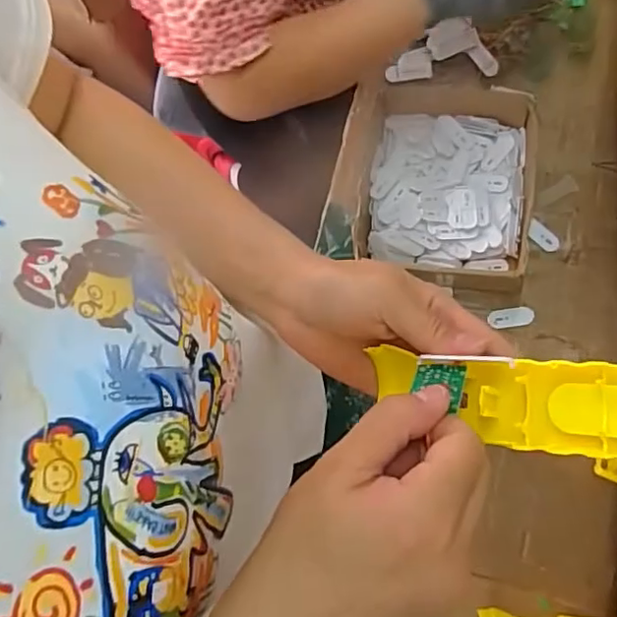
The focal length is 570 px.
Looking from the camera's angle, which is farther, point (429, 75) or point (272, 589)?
point (429, 75)

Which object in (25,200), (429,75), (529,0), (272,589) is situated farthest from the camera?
(429,75)

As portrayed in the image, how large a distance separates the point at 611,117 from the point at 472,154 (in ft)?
0.588

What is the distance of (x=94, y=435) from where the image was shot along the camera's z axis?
8.90 inches

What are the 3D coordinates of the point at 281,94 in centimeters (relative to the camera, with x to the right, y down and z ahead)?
(-2.3, -21.6, 55.7)

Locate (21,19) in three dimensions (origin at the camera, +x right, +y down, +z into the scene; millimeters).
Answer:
(-133, -138, 276)

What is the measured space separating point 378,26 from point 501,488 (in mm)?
465

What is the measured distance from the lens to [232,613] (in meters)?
0.245

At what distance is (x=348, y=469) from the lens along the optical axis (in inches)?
9.54

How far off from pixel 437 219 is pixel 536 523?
0.322 meters

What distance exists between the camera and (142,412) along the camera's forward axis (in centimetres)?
24.0

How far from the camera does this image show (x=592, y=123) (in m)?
0.618

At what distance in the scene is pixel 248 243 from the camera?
1.079 feet

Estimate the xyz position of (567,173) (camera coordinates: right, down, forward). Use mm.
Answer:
(300, -157, 608)

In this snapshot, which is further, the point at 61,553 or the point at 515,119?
the point at 515,119

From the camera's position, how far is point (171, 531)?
24.8 centimetres

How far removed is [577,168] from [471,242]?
0.165m

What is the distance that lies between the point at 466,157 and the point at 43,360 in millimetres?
520

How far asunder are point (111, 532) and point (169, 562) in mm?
33

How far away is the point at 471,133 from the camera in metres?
0.615

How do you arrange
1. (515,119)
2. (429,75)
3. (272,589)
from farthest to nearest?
1. (429,75)
2. (515,119)
3. (272,589)

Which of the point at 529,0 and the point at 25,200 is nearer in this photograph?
the point at 25,200

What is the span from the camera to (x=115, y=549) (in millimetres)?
226
